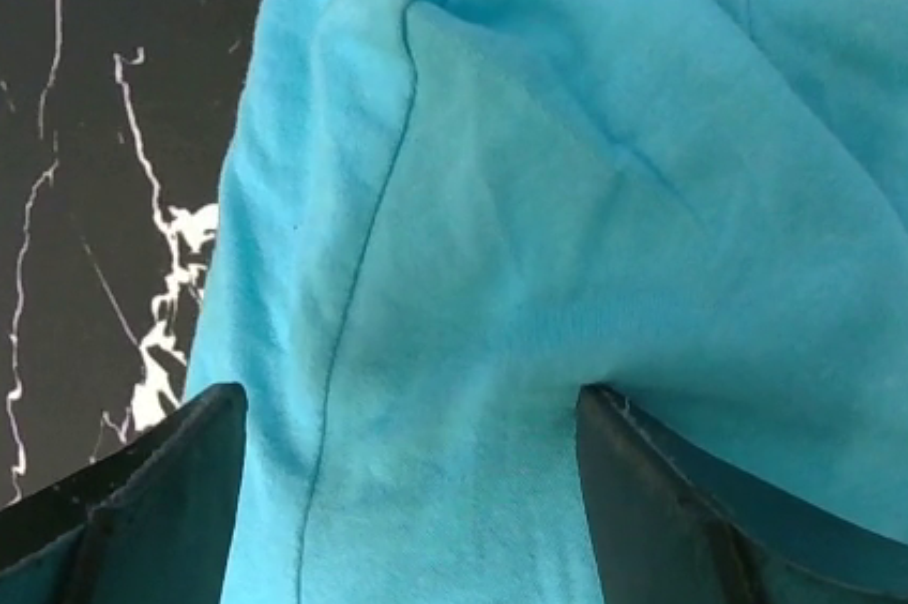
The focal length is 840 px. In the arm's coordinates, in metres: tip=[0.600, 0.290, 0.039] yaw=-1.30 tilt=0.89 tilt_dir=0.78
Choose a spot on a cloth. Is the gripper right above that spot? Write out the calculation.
Cloth: pixel (673, 82)
Spot straight below the gripper: (421, 393)
Error right in the picture ≈ 0.044 m
Error up in the picture ≈ 0.053 m
Picture right, in the arm's axes = (cos(yaw), sin(yaw)) = (cos(-1.30), sin(-1.30)) = (0.267, -0.964)
Picture up, in the arm's axes = (-sin(yaw), cos(yaw)) = (0.964, 0.267)
Move = error right · picture right + error up · picture up = 0.044 · (0.267, -0.964) + 0.053 · (0.964, 0.267) = (0.063, -0.028) m
Goal = tip + move = (0.600, 0.290) + (0.063, -0.028) = (0.663, 0.262) m
Distance to move = √(0.063² + (-0.028)²) = 0.069 m
Lined up (within 0.02 m)? 0.069 ≥ 0.02, so no
